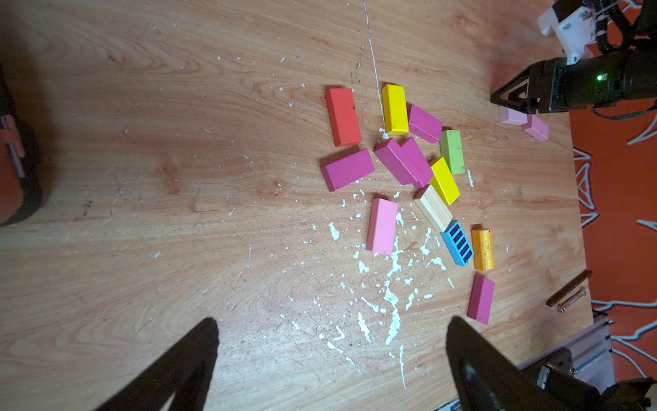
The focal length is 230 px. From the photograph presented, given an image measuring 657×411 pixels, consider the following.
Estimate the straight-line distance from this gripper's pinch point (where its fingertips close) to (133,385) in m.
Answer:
0.063

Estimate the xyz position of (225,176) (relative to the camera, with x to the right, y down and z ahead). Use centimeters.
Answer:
(-10.1, -2.0, 21.9)

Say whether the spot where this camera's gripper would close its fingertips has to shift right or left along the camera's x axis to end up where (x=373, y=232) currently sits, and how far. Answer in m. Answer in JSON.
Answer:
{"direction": "right", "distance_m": 0.049}

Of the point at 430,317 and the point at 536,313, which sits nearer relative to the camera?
the point at 430,317

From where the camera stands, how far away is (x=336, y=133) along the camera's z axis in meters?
0.261

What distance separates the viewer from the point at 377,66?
0.307 m

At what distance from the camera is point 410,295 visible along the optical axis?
0.300 metres

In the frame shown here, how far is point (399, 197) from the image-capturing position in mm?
306

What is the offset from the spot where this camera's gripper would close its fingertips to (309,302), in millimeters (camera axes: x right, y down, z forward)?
(-23, 52, 148)

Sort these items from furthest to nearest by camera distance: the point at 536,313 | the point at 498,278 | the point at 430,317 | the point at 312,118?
the point at 536,313 > the point at 498,278 > the point at 430,317 > the point at 312,118

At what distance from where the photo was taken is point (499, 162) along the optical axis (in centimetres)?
40.4

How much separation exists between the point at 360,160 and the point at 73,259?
259mm

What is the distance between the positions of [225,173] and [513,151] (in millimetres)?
486

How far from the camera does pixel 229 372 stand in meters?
0.207

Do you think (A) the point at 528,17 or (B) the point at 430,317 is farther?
(A) the point at 528,17

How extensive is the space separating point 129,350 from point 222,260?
0.088 metres

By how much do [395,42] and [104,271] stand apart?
15.65 inches

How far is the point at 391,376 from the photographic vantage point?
0.910 ft

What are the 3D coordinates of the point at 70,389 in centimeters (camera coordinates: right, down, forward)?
(-18.8, 12.8, 16.5)

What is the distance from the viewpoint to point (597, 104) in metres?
0.320

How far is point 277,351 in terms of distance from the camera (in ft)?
0.741

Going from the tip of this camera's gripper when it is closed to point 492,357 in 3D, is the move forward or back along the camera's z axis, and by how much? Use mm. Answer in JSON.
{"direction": "back", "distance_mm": 22}

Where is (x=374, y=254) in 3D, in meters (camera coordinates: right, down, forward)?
(0.053, 0.064, 0.281)

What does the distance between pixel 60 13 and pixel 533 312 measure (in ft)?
2.297

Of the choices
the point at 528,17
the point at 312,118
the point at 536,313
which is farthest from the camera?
the point at 528,17

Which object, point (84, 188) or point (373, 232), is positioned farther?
point (373, 232)

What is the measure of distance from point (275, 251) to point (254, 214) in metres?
0.041
